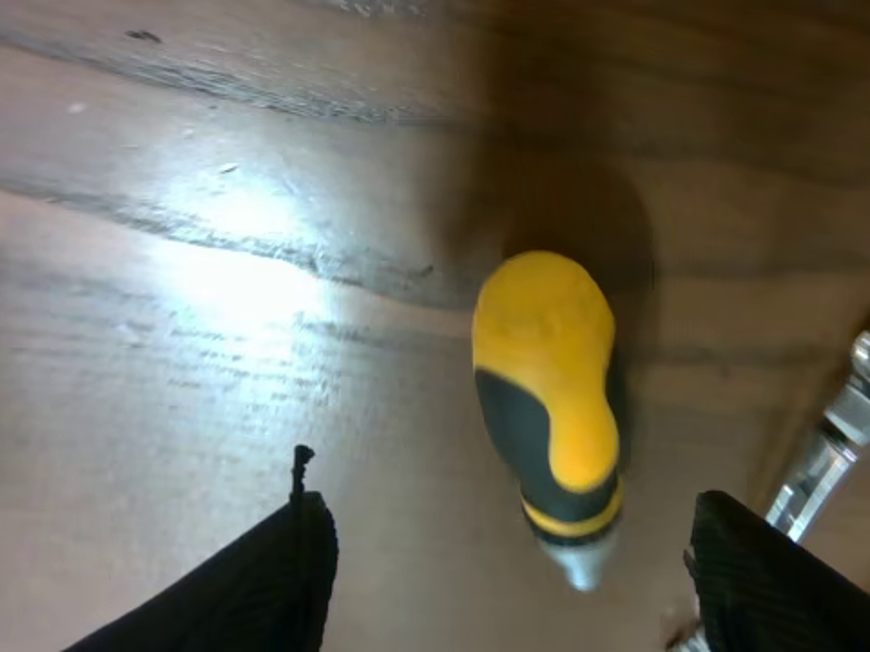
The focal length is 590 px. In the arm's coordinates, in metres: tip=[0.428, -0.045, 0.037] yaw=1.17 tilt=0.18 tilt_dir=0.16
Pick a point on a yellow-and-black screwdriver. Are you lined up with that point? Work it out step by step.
Yellow-and-black screwdriver: at (544, 325)
Spot straight below the gripper: (498, 440)
Offset right in the picture: about 0.008 m
Offset up in the picture: about 0.026 m
Picture right, in the arm's axes = (cos(yaw), sin(yaw)) = (cos(1.17), sin(1.17)) = (0.390, 0.921)
Picture up, in the arm's axes = (-sin(yaw), cos(yaw)) = (-0.921, 0.390)
Move = offset right * picture right + offset up * picture up = 0.008 * (0.390, 0.921) + 0.026 * (-0.921, 0.390) = (-0.021, 0.018) m
Goal = tip + move = (0.428, -0.045) + (-0.021, 0.018) = (0.407, -0.027) m
Distance to move = sqrt((-0.021)^2 + 0.018^2) = 0.028 m
Lined up (within 0.02 m)? 0.028 >= 0.02, so no
